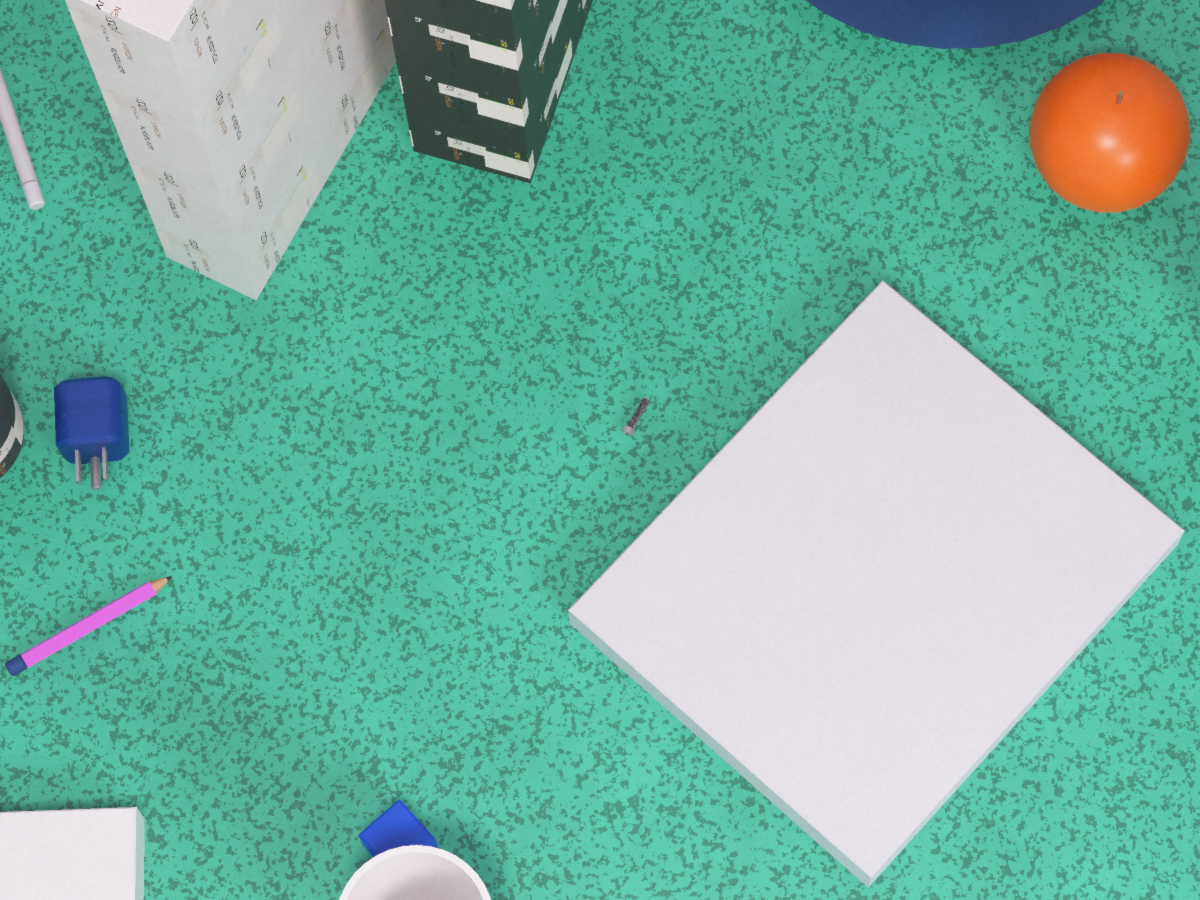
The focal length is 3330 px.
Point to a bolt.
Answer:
[635,418]

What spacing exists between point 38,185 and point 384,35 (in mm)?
186

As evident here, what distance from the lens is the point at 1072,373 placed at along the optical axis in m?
1.594

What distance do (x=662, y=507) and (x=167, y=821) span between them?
0.898 feet

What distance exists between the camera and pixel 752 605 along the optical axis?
1.536m

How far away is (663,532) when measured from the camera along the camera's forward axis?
1548 mm

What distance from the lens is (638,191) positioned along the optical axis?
162.9 centimetres

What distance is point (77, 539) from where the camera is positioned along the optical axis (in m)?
1.580

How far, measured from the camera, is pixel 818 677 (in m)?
1.524

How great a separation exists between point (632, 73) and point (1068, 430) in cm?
28.0

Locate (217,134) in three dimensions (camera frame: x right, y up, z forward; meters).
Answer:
(-0.166, 0.137, 1.449)

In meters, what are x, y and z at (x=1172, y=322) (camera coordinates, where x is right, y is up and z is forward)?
(0.275, 0.061, 1.601)

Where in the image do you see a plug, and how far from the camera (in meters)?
[91, 424], 1.562 meters

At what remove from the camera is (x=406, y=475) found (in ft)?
5.202

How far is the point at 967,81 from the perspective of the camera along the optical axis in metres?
1.644

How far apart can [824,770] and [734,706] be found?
0.050m
